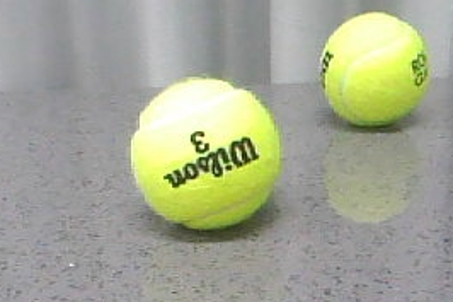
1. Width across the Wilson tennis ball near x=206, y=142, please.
66 mm
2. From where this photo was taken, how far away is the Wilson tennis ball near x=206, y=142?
360 mm
